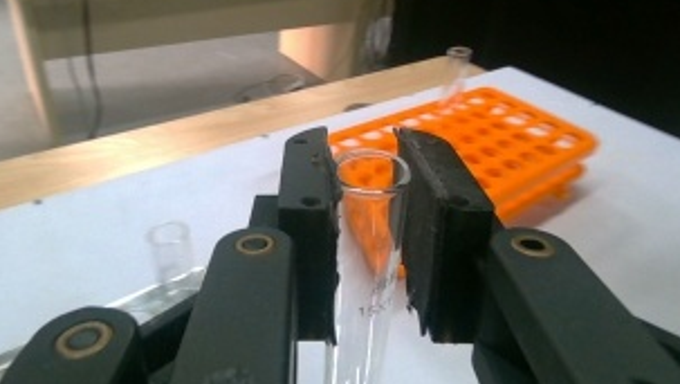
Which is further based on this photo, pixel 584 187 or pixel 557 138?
pixel 584 187

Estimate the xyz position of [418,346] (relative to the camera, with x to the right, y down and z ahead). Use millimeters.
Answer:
(45, 90, 293)

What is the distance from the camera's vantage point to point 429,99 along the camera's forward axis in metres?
0.568

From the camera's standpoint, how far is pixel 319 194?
0.084 metres

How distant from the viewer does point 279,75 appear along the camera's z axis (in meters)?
2.184

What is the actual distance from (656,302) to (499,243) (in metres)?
0.337

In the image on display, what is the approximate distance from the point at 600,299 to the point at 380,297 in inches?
1.75

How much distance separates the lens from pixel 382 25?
1843 mm

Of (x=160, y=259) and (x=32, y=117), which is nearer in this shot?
(x=160, y=259)

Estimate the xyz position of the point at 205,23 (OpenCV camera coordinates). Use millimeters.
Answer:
(-447, -558, 1564)

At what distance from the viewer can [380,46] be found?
187.0cm

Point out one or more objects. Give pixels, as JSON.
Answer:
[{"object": "glass test tube", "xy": [369, 232]}]

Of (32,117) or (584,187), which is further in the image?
(32,117)

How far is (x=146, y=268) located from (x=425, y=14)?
137.4 cm

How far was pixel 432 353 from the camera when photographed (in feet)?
0.954

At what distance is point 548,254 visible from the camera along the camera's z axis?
7.4 cm

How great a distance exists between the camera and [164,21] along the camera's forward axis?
1.480 metres

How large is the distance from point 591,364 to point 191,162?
15.62 inches
